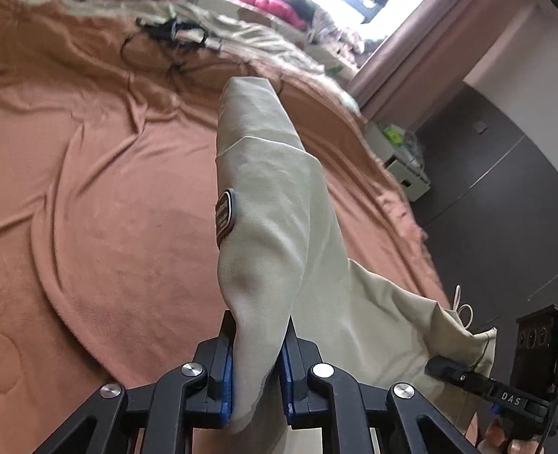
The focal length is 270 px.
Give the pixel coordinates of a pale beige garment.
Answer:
(275,217)

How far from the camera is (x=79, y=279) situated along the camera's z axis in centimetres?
20.1

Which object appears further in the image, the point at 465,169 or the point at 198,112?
the point at 465,169

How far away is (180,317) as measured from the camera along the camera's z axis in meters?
0.239

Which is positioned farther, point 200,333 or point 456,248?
point 456,248

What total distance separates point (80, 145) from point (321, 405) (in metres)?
0.403

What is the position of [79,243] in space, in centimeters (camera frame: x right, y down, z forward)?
(-20.4, 1.3, 22.2)

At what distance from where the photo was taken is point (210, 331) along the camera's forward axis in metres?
0.247

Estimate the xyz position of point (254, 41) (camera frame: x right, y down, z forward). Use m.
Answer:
(-0.077, -0.745, 0.885)

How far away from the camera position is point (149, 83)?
0.430 meters

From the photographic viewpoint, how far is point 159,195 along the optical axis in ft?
1.049

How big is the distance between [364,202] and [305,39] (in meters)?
1.220

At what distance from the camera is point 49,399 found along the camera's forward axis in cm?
12.0

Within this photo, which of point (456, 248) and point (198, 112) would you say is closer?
point (198, 112)

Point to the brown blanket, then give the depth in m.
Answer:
(57,207), 0.224 m

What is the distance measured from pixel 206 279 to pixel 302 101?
558mm

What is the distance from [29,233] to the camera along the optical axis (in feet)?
0.624

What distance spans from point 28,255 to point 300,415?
0.921 ft

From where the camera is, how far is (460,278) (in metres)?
1.282
